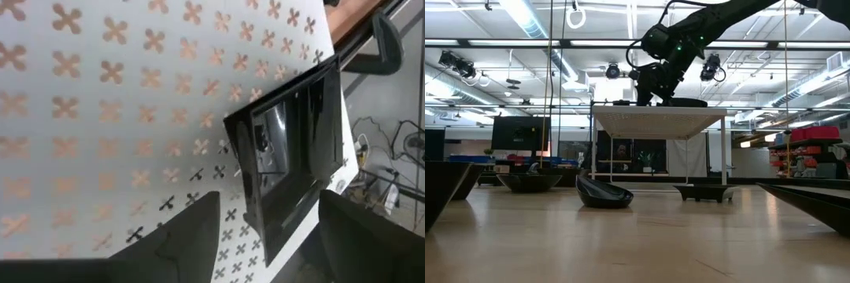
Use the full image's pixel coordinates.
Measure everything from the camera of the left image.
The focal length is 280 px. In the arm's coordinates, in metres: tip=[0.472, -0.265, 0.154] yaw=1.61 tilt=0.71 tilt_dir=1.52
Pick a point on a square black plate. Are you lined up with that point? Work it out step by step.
Square black plate: pixel (295, 146)
Going straight down, the gripper lands at: (235, 179)
Gap right in the image ~ 0.026 m
Gap up in the image ~ 0.014 m
Image right, in the arm's axes = (cos(yaw), sin(yaw)) = (cos(1.61), sin(1.61)) = (-0.039, 0.999)
Image up, in the arm's axes = (-sin(yaw), cos(yaw)) = (-0.999, -0.039)
Move = gap right * image right + gap up * image up = 0.026 * (-0.039, 0.999) + 0.014 * (-0.999, -0.039) = (-0.015, 0.025) m
New position = tip + move = (0.472, -0.265) + (-0.015, 0.025) = (0.457, -0.240) m
Distance to move = sqrt((-0.015)**2 + 0.025**2) = 0.029 m
Lined up (within 0.02 m)? 0.029 >= 0.02, so no
